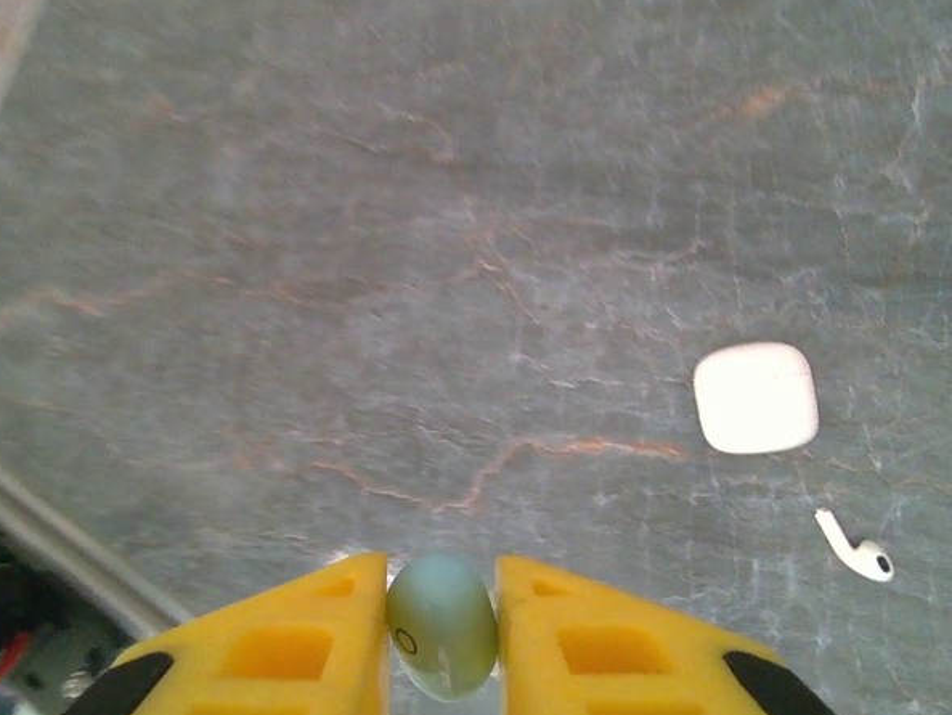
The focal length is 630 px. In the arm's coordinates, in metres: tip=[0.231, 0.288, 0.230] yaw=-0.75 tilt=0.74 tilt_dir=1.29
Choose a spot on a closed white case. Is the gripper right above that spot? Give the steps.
Closed white case: pixel (755, 397)
Spot straight below the gripper: (447, 584)
Error right in the image ~ 0.058 m
Error up in the image ~ 0.045 m
Image right, in the arm's axes = (cos(yaw), sin(yaw)) = (cos(-0.75), sin(-0.75)) = (0.732, -0.682)
Image up, in the arm's axes = (-sin(yaw), cos(yaw)) = (0.682, 0.732)
Move = error right * image right + error up * image up = 0.058 * (0.732, -0.682) + 0.045 * (0.682, 0.732) = (0.073, -0.007) m
Goal = tip + move = (0.231, 0.288) + (0.073, -0.007) = (0.304, 0.281) m
Distance to move = sqrt(0.073**2 + (-0.007)**2) = 0.073 m
Lined up (within 0.02 m)? 0.073 >= 0.02, so no
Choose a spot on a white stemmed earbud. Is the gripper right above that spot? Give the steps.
White stemmed earbud: pixel (856, 550)
Spot straight below the gripper: (447, 584)
Error right in the image ~ 0.091 m
Error up in the image ~ -0.015 m (measured in the arm's xy plane; from this camera angle, the point appears above the landing spot)
Image right, in the arm's axes = (cos(yaw), sin(yaw)) = (cos(-0.75), sin(-0.75)) = (0.732, -0.682)
Image up, in the arm's axes = (-sin(yaw), cos(yaw)) = (0.682, 0.732)
Move = error right * image right + error up * image up = 0.091 * (0.732, -0.682) + (-0.015) * (0.682, 0.732) = (0.056, -0.073) m
Goal = tip + move = (0.231, 0.288) + (0.056, -0.073) = (0.287, 0.215) m
Distance to move = sqrt(0.056**2 + (-0.073)**2) = 0.092 m
Lined up (within 0.02 m)? 0.092 >= 0.02, so no
